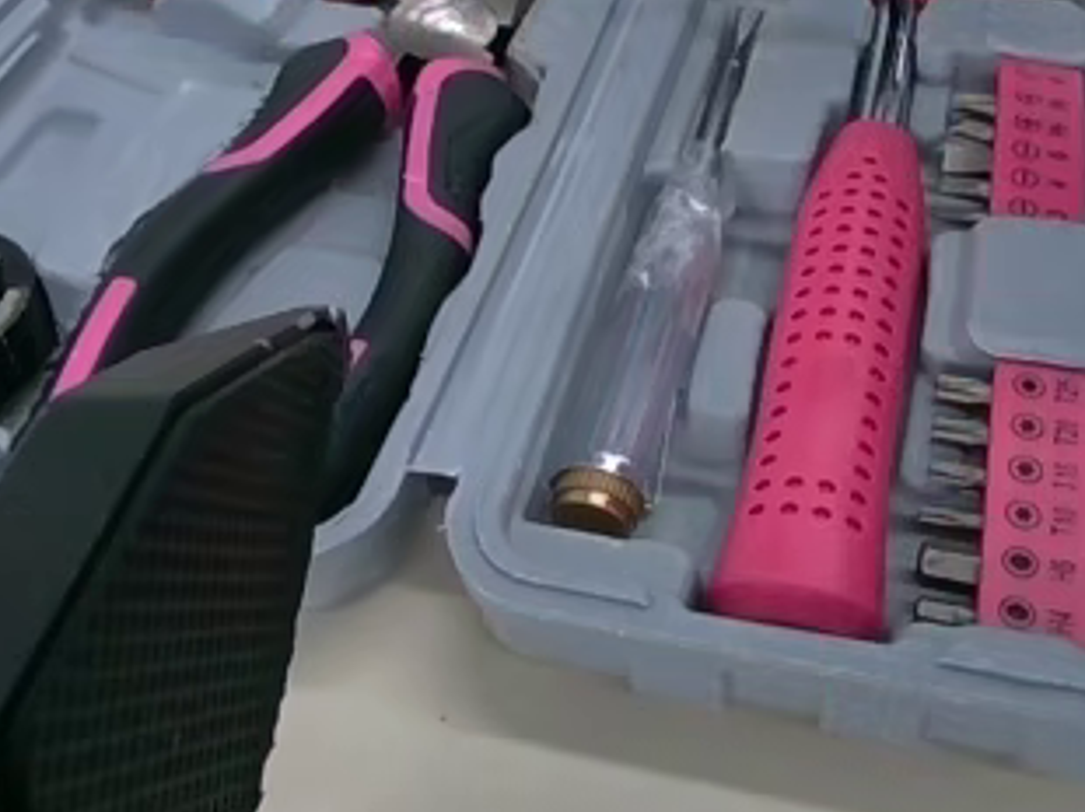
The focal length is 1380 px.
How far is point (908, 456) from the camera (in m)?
0.20
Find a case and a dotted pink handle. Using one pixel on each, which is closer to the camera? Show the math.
Case: pixel (57, 103), depth: about 26.3 cm
Dotted pink handle: pixel (803, 551), depth: about 18.2 cm
Depths: 18.2 < 26.3
Answer: dotted pink handle
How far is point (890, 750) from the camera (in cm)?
18.5
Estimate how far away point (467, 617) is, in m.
0.20
